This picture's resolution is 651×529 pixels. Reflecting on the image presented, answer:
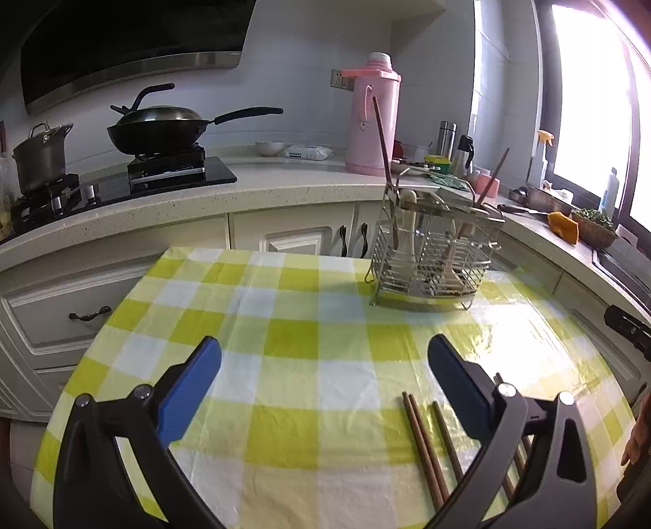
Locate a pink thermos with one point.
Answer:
[372,117]

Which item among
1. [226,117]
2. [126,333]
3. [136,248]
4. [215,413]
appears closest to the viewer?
[215,413]

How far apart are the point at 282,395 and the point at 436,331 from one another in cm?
20.4

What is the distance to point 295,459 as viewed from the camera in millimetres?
153

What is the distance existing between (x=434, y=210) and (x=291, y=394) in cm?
23.2

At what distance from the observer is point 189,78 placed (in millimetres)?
637

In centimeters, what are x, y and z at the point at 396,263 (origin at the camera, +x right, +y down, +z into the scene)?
(8.6, -0.6, 29.5)

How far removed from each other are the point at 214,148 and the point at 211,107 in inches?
6.79

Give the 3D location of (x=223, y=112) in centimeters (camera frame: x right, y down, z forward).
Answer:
(-39.0, -60.2, 78.3)

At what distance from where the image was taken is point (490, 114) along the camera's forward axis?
74.0 cm

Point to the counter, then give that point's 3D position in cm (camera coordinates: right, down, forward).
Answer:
(243, 191), at (-14.4, -13.7, 41.7)

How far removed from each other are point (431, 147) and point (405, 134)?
8.00 inches

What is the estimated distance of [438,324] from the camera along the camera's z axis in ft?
1.00

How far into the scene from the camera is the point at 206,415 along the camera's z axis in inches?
6.80

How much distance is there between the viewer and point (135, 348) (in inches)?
8.43

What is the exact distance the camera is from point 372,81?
510 millimetres

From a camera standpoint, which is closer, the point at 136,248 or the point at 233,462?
the point at 233,462

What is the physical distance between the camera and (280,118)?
0.90 m

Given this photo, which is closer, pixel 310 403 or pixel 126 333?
pixel 310 403

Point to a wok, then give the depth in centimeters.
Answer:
(158, 130), 42.5 centimeters
